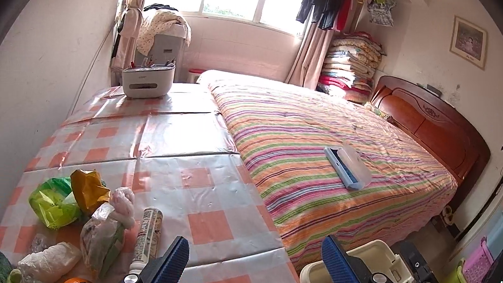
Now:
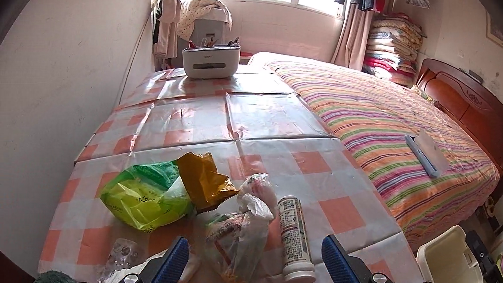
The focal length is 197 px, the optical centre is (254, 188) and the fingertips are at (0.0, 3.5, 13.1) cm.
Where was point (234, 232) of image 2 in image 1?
[91, 231]
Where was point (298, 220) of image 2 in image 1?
[148, 228]
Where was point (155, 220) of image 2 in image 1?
[56, 221]
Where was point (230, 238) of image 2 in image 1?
[89, 235]
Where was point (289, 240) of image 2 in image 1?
[136, 244]
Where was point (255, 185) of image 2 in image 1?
[114, 196]
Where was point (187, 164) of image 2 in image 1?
[76, 179]
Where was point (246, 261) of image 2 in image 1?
[96, 253]
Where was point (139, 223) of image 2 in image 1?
[48, 222]
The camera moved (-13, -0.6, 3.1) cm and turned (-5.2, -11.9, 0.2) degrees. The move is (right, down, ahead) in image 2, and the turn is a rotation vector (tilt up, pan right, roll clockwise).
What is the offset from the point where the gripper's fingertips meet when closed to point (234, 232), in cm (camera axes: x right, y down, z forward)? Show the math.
Match in image 1: (91, 231)
Lens distortion: too large to triangulate
Estimated depth ≈ 16.9 cm
Right of the camera = (x − centre x) × depth ÷ focal length = (234 − 254) × 16.9 ÷ 197 = -1.7 cm
Down from the camera = (y − centre y) × depth ÷ focal length = (232 − 188) × 16.9 ÷ 197 = 3.8 cm
From the fingertips = (right, down, depth) − fingertips = (-1.7, 3.8, 16.9) − (0.0, 3.5, 13.1) = (-1.7, 0.3, 3.8) cm
Between the fingers? no
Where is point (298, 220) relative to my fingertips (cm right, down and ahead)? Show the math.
Match in image 1: (148, 228)
Lens distortion: too large to triangulate
Estimated depth ≈ 20.9 cm
Right of the camera = (x − centre x) × depth ÷ focal length = (298 − 254) × 20.9 ÷ 197 = 4.7 cm
Down from the camera = (y − centre y) × depth ÷ focal length = (220 − 188) × 20.9 ÷ 197 = 3.4 cm
From the fingertips = (right, down, depth) − fingertips = (4.7, 3.4, 20.9) − (0.0, 3.5, 13.1) = (4.7, -0.1, 7.8) cm
Between the fingers? no
